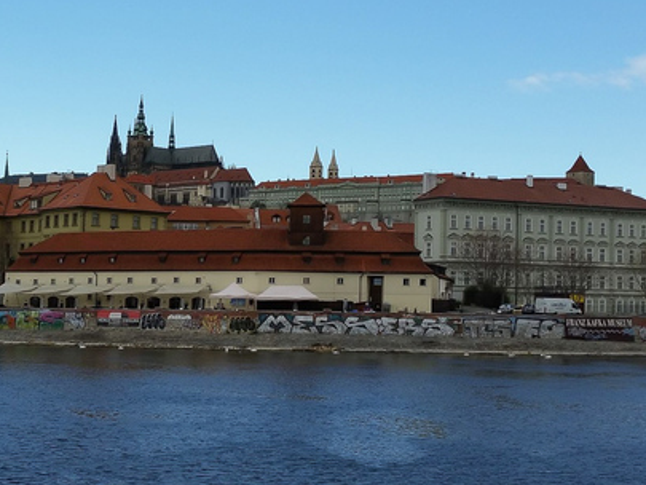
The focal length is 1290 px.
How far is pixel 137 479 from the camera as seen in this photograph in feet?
103

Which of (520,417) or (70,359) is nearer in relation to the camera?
(520,417)

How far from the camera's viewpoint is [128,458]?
113 feet

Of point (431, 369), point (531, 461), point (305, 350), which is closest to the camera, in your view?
point (531, 461)

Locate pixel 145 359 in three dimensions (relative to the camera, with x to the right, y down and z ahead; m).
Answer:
(-9.44, 6.26, 68.47)

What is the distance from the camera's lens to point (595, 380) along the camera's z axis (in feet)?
197

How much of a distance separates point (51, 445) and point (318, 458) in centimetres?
765

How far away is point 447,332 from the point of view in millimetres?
77887

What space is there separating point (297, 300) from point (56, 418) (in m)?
38.5

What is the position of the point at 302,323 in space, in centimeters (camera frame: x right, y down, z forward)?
(-126, 482, 7726)

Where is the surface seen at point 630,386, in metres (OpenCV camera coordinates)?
(13.44, 6.30, 57.46)

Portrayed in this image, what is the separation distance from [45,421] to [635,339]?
160ft

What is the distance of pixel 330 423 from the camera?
41.7 meters

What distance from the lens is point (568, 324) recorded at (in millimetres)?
79537

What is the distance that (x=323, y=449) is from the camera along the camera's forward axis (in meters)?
36.5

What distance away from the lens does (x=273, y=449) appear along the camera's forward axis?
36348 millimetres

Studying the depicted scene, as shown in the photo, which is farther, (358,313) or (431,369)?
(358,313)

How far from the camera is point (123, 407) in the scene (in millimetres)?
45184

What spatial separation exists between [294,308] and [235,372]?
66.1 ft

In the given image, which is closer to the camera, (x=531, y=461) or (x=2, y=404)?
(x=531, y=461)

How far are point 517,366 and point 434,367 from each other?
581 cm

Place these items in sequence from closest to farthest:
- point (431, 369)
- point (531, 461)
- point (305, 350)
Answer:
point (531, 461), point (431, 369), point (305, 350)

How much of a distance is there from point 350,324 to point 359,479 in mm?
44841
